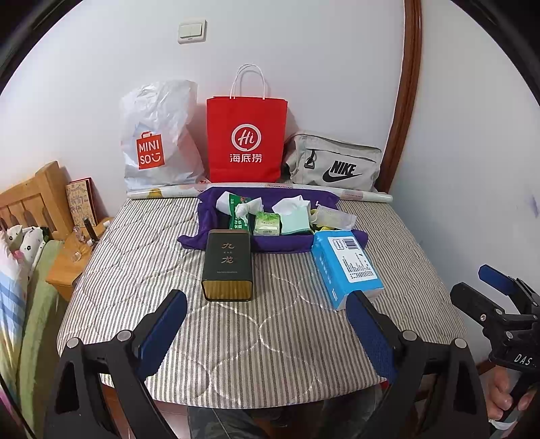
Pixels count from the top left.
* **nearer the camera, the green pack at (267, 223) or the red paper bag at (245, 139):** The green pack
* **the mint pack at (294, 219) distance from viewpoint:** 19 in
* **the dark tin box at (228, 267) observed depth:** 13 in
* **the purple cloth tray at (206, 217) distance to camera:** 18 in
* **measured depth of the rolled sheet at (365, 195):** 25 in
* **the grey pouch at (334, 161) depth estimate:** 24 in
